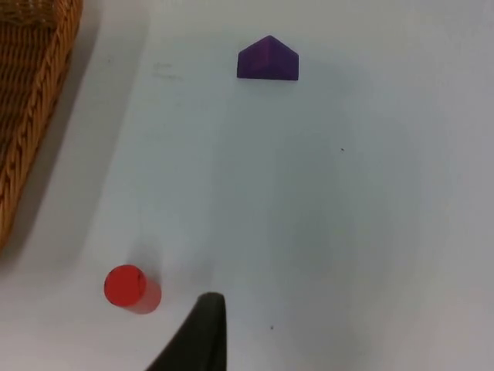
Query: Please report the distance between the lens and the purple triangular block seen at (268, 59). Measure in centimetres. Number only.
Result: 42.6
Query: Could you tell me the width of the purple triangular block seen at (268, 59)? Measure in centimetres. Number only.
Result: 3.9
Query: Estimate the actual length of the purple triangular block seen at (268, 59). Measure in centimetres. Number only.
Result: 5.9
